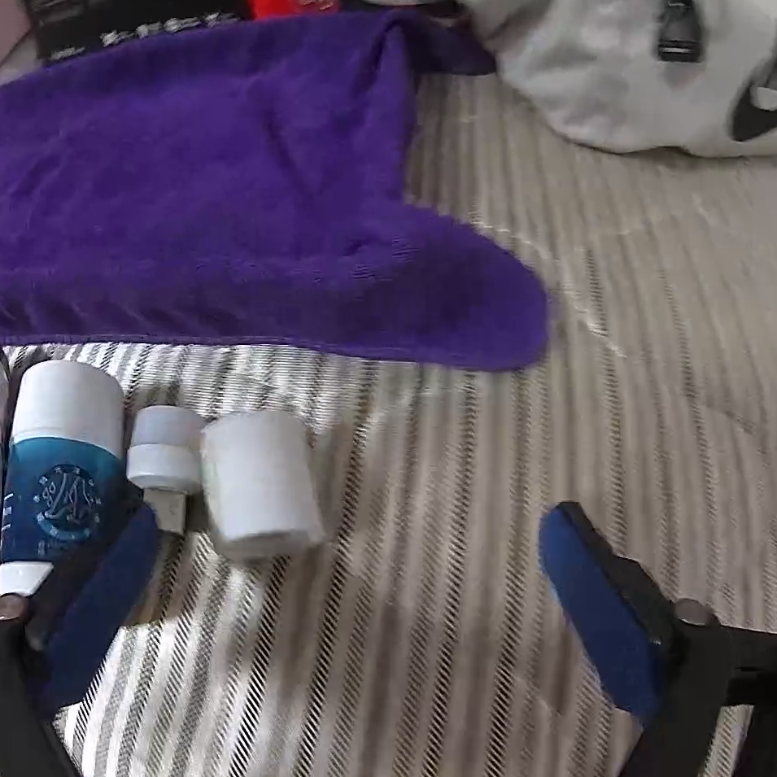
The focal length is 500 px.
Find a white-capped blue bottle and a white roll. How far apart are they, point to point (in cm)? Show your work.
White-capped blue bottle: pixel (66, 423), depth ≈ 12.1 cm
White roll: pixel (260, 496), depth ≈ 11.3 cm
Gap in the image plane ≈ 5.9 cm
Depth gap = 12.1 - 11.3 = 0.8 cm
Total distance = sqrt(gap in the image plane^2 + depth gap^2) = sqrt(5.9^2 + 0.8^2) = 6.0 cm
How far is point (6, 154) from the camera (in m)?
0.259
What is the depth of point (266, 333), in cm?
15.3
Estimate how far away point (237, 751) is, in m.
0.100
